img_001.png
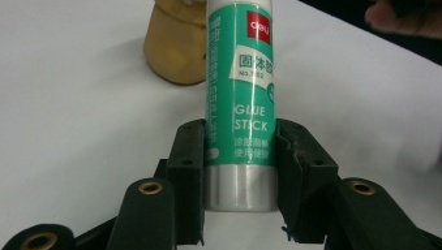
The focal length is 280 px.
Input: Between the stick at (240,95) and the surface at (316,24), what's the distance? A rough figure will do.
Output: Best guess: 43 centimeters.
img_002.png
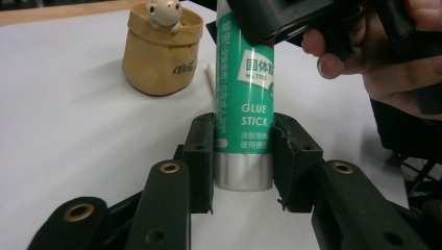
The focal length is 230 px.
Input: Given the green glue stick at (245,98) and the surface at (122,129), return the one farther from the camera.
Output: The surface at (122,129) is more distant.
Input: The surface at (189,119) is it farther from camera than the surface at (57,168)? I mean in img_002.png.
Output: Yes
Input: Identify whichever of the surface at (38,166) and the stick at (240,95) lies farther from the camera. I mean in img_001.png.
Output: The surface at (38,166) is the more distant one.
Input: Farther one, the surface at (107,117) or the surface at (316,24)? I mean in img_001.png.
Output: The surface at (316,24), by depth.
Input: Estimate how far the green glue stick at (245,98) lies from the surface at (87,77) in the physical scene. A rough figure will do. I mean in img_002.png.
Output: approx 23 centimeters
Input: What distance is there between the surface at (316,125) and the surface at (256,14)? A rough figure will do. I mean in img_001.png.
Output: It's about 20 centimeters.
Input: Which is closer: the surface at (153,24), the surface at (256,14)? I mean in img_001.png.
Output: The surface at (256,14) is closer to the camera.
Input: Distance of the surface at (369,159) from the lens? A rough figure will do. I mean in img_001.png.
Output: Roughly 25 centimeters.
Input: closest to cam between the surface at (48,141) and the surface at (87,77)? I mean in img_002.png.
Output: Going with the surface at (48,141).
